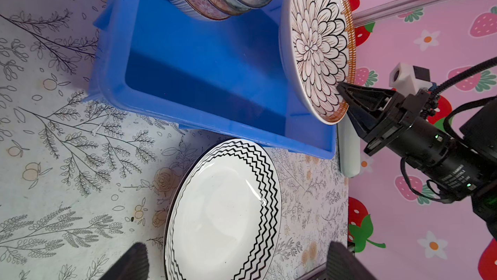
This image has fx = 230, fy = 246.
Only counting the approach direction, the white wavy-rimmed plate near <222, 226> is forward of the fingertip plane by 171 mm.
Relative to the jaws, the side-to-side position of the white wavy-rimmed plate near <222, 226> is 21 mm to the left.
